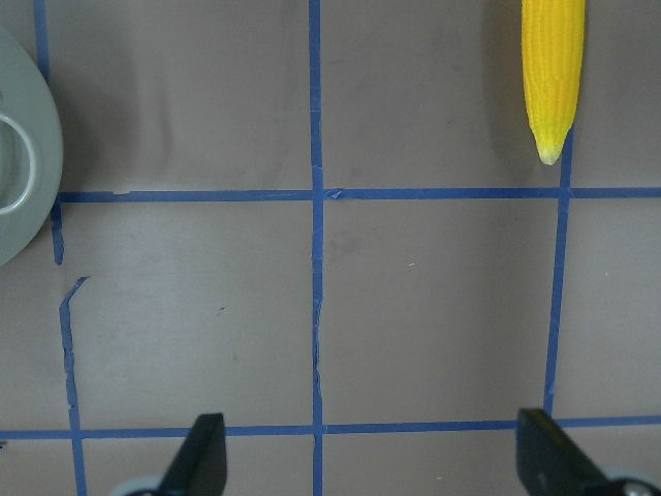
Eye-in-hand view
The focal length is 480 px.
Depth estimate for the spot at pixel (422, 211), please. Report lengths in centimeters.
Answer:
I'd say 45.8 centimeters.
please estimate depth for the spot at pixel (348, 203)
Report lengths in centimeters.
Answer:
I'd say 45.4 centimeters.
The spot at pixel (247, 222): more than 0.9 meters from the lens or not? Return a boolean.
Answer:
False
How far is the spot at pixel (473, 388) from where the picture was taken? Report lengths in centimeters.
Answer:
Roughly 49.3 centimeters.
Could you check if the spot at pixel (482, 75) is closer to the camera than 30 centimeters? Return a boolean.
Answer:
False
